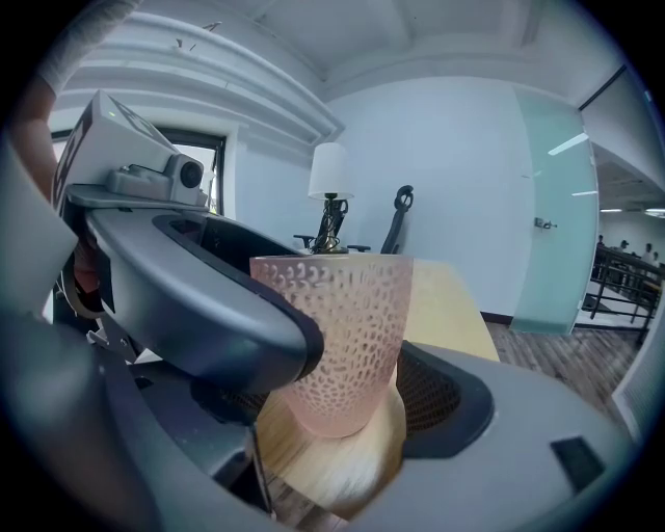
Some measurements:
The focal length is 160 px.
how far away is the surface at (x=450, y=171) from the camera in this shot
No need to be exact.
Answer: about 3 ft
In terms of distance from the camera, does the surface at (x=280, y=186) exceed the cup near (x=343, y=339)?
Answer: yep
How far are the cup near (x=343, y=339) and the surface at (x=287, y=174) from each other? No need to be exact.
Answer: about 6 ft
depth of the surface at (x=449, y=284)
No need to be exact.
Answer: about 1 ft
